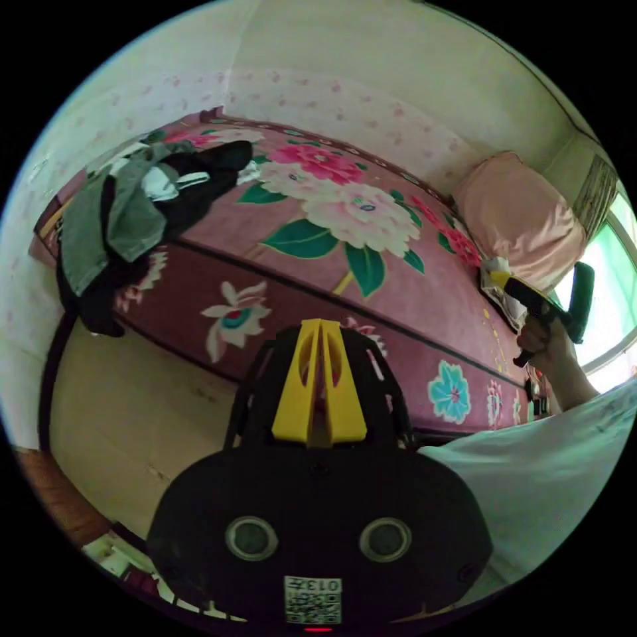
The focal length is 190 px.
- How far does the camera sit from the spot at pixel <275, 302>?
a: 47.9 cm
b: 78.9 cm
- a
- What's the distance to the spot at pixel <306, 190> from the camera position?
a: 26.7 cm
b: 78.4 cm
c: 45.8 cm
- b
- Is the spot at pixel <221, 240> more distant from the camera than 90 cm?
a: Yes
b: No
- b
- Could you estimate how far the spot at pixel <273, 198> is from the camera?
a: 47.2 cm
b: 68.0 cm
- b
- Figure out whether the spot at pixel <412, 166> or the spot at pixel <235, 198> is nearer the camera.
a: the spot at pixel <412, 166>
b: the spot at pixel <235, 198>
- b
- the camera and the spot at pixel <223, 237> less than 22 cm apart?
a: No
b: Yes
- a
